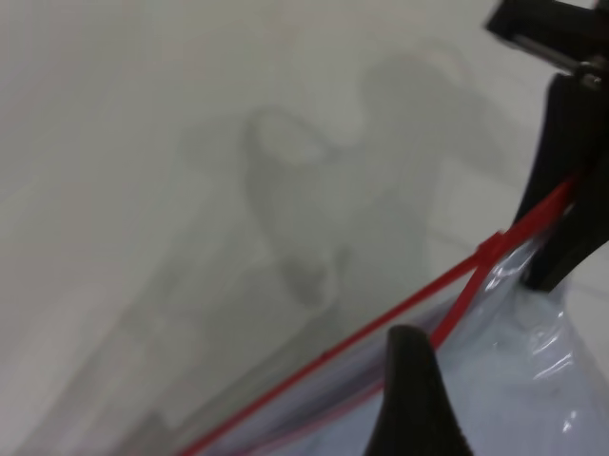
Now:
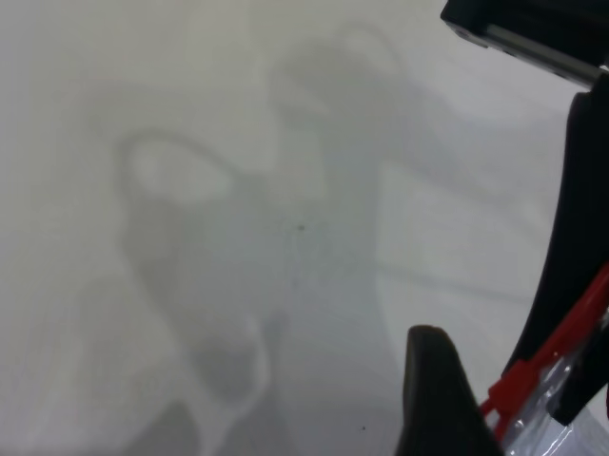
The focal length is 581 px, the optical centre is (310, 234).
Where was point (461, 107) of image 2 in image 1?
[518, 119]
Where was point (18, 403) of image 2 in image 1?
[169, 276]
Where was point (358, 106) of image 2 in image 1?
[428, 109]
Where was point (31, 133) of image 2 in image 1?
[189, 103]
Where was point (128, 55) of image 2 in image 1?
[258, 56]
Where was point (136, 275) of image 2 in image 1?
[250, 208]
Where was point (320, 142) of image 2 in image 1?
[393, 132]
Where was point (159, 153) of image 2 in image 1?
[273, 127]
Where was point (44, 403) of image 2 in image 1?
[184, 279]
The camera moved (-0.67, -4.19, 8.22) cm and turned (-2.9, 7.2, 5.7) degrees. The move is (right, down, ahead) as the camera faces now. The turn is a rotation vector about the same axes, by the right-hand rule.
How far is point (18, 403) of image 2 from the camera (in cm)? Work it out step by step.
In image 1: (169, 276)
Lens distortion: small
Without the rotation = (169, 276) rotated by (2.9, -7.2, -5.7) degrees = (93, 266)
Disparity in y = 266 - 403 = -137 px
Pixels from centre = 266 - 234 = 32 px
Depth = (focal length · move down - pixels from centre · move ahead) / disparity = (581 · (-4.19) - 32 · 8.22) / (-137) = (-2434.39 - 263.04) / (-137) = -2697.43 / (-137) = 19.7 cm
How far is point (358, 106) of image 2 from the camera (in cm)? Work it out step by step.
In image 1: (428, 109)
Lens distortion: small
Without the rotation = (428, 109) rotated by (2.9, -7.2, -5.7) degrees = (340, 73)
Disparity in y = 73 - 106 = -33 px
Pixels from centre = 73 - 234 = -161 px
Depth = (focal length · move down - pixels from centre · move ahead) / disparity = (581 · (-4.19) - (-161) · 8.22) / (-33) = (-2434.39 - (-1323.42)) / (-33) = -1110.97 / (-33) = 33.7 cm
